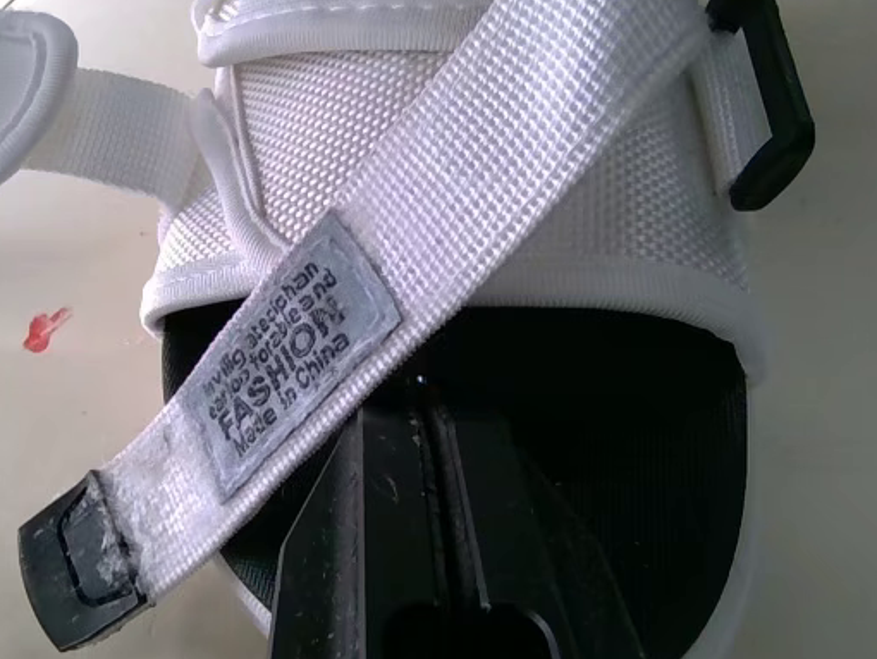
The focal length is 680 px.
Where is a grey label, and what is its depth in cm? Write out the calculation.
Pixel: (324, 310)
Endpoints: (203, 432), (368, 263)
Size in the image = √((368 − 203)² + (432 − 263)²) = 236 px
Physical size ≈ 3.2 cm
Distance from the camera = focal length × physical size ÷ size in the image = 680 × 3.2 ÷ 236 = 9.2 cm
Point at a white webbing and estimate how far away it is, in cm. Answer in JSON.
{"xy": [595, 21], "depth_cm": 7.2}
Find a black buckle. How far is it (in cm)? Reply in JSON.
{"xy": [76, 563], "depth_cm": 10.3}
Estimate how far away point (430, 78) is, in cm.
9.4
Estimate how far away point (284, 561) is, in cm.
6.2
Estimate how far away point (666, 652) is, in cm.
8.2
